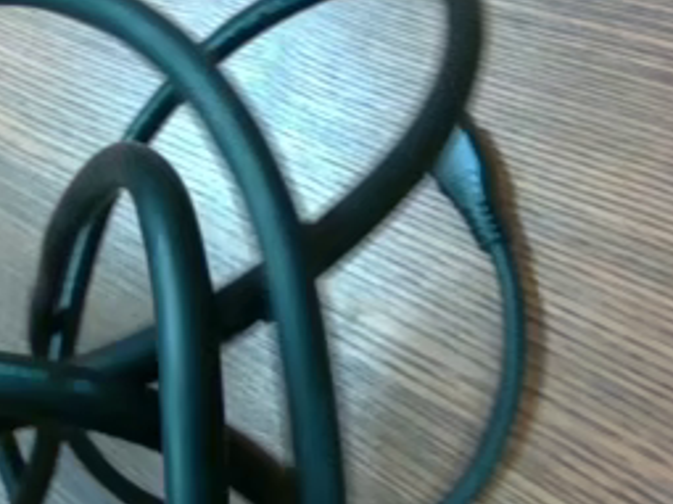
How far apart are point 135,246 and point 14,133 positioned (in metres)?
0.08

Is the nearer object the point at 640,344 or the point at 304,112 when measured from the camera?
the point at 640,344

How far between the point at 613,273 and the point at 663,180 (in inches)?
1.02

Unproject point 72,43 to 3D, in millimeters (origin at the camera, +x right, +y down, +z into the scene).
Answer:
(-99, -78, 309)

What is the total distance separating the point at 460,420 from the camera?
0.735 ft

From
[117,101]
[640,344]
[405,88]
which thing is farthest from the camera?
[117,101]

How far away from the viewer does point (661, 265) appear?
0.22 m

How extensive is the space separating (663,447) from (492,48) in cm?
11.4

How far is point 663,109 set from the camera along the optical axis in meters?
0.23

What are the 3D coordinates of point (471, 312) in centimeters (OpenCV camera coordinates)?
(3.4, 1.6, 23.1)

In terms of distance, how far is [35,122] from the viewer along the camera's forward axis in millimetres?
305

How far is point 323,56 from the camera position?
0.27 meters

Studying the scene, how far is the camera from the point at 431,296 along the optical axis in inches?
9.29

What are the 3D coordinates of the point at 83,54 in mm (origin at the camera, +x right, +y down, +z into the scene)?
(-93, -73, 305)

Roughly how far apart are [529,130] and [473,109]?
0.02 meters

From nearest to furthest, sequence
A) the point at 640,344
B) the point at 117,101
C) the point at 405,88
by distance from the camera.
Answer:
1. the point at 640,344
2. the point at 405,88
3. the point at 117,101

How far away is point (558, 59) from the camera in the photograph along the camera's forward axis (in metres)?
0.24

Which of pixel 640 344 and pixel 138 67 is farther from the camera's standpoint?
pixel 138 67

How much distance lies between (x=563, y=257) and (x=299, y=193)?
0.252 feet

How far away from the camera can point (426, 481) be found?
0.729ft

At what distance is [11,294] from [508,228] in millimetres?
166

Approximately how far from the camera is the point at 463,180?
0.24 meters
